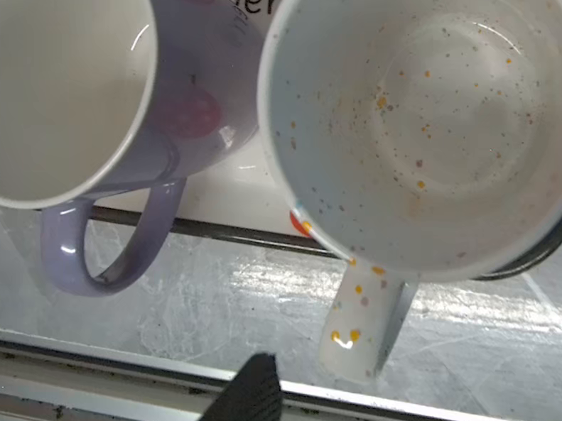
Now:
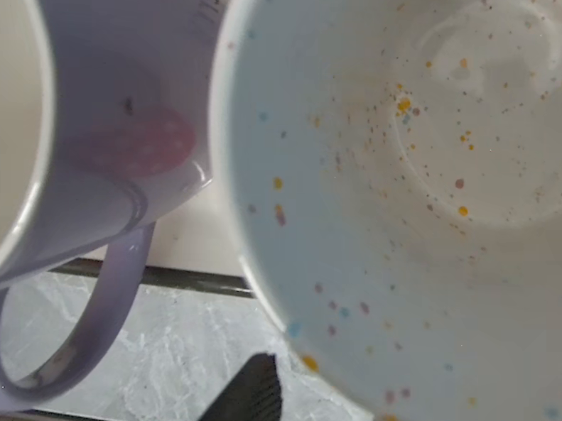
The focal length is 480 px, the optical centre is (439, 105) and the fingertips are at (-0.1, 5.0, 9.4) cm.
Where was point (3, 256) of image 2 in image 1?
[103, 172]
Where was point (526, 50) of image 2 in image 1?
[472, 67]
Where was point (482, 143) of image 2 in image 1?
[437, 133]
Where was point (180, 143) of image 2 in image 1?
[209, 117]
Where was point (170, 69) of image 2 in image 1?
[210, 61]
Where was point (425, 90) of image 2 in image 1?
[398, 92]
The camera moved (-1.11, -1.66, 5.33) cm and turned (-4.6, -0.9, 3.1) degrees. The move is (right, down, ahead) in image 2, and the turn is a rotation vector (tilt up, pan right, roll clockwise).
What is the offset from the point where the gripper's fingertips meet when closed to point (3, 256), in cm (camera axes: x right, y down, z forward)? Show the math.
In image 1: (103, 172)
Lens distortion: small
With the camera's turn undone = (103, 172) rotated by (4.6, 0.9, -3.1) degrees = (120, 150)
Disparity in x = 120 - 3 = 117 px
Pixels from centre = 120 - 439 = -319 px
Depth = (focal length * move right - pixels from centre * move ahead) / disparity = (480 * (-1.11) - (-319) * 5.33) / 117 = (-532.8 - (-1700.27)) / 117 = 1167.47 / 117 = 10.0 cm
Right of the camera = (x - centre x) * depth / focal length = (3 - 439) * 10.0 / 480 = -9.1 cm
Down from the camera = (y - centre y) * depth / focal length = (256 - 105) * 10.0 / 480 = 3.1 cm
Offset = (right, down, depth) - fingertips = (-9.1, 3.1, 10.0) - (-0.1, 5.0, 9.4) = (-9.0, -1.9, 0.6) cm
If I closed now, would that point be between the fingertips? no
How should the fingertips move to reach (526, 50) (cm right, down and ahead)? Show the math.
In image 1: (472, 67)
Lens distortion: small
With the camera's turn undone = (472, 67) rotated by (4.6, 0.9, -3.1) degrees = (477, 26)
Disparity in x = 477 - 526 = -49 px
Pixels from centre = 477 - 439 = 38 px
Depth = (focal length * move right - pixels from centre * move ahead) / disparity = (480 * (-1.11) - 38 * 5.33) / (-49) = (-532.8 - 202.54) / (-49) = -735.34 / (-49) = 15.0 cm
Right of the camera = (x - centre x) * depth / focal length = (526 - 439) * 15.0 / 480 = 2.7 cm
Down from the camera = (y - centre y) * depth / focal length = (50 - 105) * 15.0 / 480 = -1.7 cm
Offset = (right, down, depth) - fingertips = (2.7, -1.7, 15.0) - (-0.1, 5.0, 9.4) = (2.8, -6.7, 5.6) cm
If I closed now, would that point be between the fingertips? no
